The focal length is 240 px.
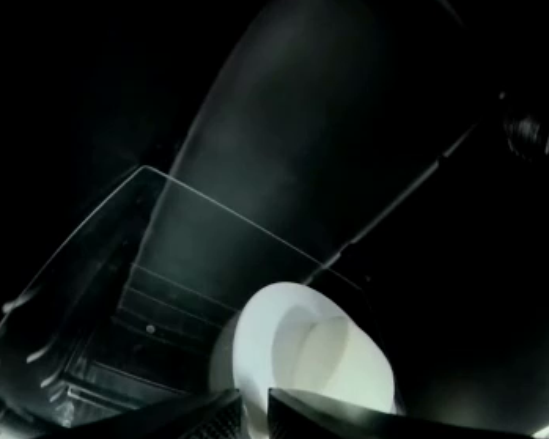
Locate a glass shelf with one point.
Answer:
[96, 282]

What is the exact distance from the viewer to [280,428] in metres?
0.074

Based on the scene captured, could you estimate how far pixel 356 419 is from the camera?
55 millimetres

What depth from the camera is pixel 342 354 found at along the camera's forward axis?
0.382 feet

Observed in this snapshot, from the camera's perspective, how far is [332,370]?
0.111 metres

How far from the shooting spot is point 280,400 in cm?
7.7

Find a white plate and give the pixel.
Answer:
(294, 345)

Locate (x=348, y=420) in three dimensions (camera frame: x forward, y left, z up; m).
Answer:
(0.055, -0.024, -0.059)

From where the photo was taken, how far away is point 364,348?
4.88 inches

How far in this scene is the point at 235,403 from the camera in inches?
3.15

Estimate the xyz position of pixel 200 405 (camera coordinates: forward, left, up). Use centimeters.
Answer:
(6.5, 2.6, -6.5)

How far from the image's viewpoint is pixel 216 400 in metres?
0.073
